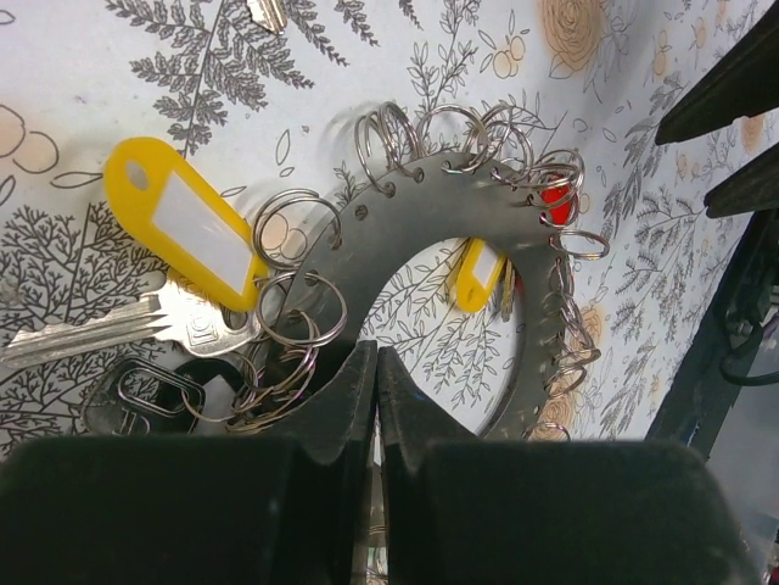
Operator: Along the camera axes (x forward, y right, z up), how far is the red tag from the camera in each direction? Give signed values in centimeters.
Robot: 18.3, 6.5, 3.9
